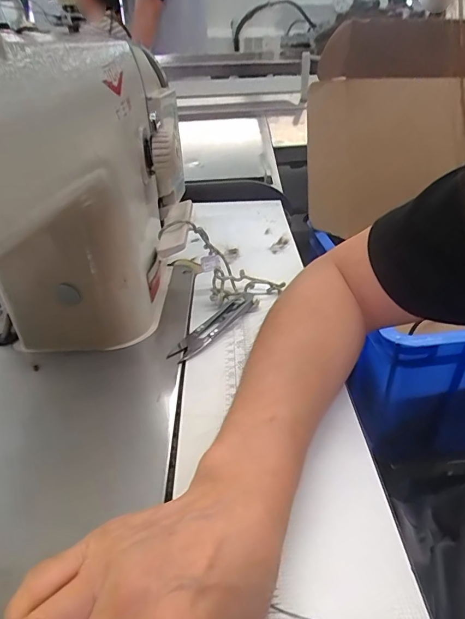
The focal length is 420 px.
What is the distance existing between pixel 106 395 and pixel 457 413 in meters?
0.43

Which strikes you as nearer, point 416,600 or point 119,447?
point 416,600

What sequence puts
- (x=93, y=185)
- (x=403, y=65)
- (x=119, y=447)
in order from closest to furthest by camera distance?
(x=93, y=185) → (x=119, y=447) → (x=403, y=65)

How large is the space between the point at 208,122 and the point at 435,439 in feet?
2.65

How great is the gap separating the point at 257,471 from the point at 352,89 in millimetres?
685

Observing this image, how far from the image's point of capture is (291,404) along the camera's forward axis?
0.760 feet

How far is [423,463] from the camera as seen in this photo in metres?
0.56

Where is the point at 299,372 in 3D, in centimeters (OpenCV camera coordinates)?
(4.1, 3.8, 25.3)

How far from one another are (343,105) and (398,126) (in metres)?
0.12

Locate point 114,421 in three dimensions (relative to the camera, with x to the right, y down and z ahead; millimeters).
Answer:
(-102, 97, 363)

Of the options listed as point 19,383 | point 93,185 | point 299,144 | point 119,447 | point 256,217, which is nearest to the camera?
point 93,185

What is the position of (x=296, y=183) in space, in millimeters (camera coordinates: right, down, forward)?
(168, -329, 1095)

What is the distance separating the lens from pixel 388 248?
0.29 m

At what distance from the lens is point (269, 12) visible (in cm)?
227.1

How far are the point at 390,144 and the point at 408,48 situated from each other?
14.7 centimetres

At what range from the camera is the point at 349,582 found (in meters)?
0.20

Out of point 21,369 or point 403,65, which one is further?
point 403,65

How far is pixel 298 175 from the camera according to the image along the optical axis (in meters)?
1.09

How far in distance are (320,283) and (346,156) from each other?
0.49 meters

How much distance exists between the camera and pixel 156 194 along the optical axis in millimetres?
410

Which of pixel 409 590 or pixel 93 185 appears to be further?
pixel 93 185

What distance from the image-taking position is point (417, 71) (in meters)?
0.71

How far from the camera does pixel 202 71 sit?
0.97 meters
